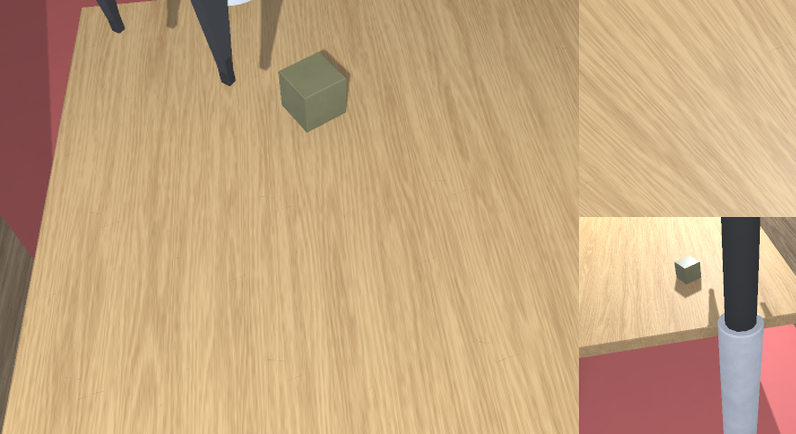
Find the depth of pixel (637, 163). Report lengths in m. It's 0.28m away.
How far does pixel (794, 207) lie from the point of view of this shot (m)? About 0.32m from the camera.
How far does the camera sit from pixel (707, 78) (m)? Looks like 0.26m.
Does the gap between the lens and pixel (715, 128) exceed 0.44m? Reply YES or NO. NO.
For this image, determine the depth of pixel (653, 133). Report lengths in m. Somewhere near 0.27m.
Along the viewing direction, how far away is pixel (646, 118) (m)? That's 0.27m.
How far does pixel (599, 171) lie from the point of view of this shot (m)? Depth: 0.28m.
